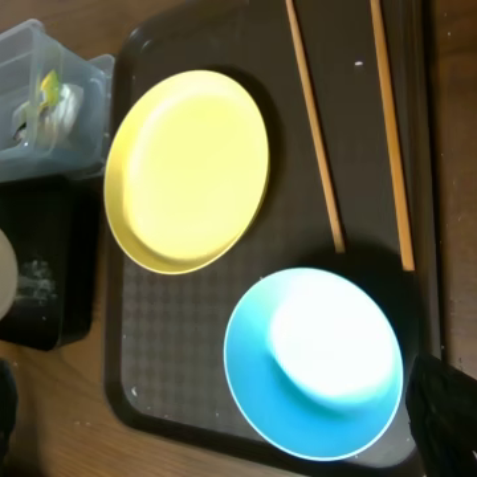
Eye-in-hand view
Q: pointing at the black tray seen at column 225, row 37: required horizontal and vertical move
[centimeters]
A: right: 1.9, up: 7.4
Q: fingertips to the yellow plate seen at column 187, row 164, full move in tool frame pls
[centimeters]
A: left: 1.6, down: 3.5, forward: 32.2
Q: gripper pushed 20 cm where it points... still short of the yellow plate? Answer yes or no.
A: yes
